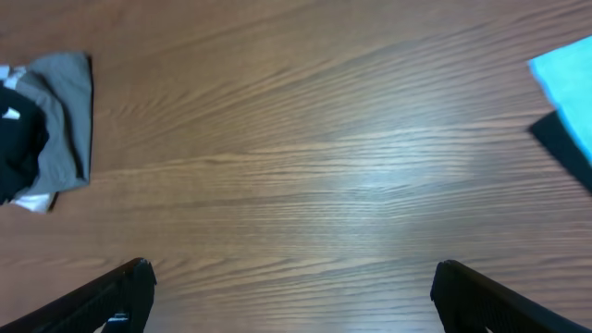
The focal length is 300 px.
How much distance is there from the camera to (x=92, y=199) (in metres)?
0.578

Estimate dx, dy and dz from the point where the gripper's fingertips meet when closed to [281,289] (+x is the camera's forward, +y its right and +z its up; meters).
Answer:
(0.335, -0.016, -0.143)

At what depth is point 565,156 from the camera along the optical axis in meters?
0.328

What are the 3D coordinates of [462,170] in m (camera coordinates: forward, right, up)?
(0.364, 0.207, -0.007)

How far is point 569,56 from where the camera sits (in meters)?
0.335

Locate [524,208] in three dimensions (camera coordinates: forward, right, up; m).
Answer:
(0.339, 0.264, -0.050)

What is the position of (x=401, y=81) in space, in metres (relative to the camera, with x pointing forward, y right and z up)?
(0.398, 0.145, 0.111)

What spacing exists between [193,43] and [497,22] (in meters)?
0.458

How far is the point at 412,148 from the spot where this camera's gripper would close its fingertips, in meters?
0.334

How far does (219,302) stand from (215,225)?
4.69 inches

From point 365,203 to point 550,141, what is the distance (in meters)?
0.218

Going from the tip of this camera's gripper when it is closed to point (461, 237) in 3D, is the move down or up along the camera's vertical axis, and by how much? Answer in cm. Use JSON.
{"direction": "down", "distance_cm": 5.2}

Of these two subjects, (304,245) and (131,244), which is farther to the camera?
(131,244)

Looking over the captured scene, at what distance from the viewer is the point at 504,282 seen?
0.339 m

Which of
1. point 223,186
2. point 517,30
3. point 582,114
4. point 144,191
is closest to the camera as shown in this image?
point 582,114

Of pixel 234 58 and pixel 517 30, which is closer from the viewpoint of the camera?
pixel 517 30

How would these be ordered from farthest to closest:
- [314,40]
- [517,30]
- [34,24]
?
[34,24]
[314,40]
[517,30]

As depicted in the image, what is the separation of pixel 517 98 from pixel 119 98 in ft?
2.113

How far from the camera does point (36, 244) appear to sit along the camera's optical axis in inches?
24.54

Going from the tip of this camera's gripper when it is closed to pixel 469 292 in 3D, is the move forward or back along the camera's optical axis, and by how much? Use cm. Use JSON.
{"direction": "back", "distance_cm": 1.8}

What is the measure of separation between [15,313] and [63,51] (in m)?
0.566

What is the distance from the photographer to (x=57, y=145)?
0.556 metres

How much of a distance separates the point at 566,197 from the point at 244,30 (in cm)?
48.8

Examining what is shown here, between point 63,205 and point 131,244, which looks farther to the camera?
point 63,205

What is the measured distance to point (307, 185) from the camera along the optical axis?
1.413 ft

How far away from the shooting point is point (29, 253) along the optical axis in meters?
0.629

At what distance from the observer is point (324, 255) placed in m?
0.413
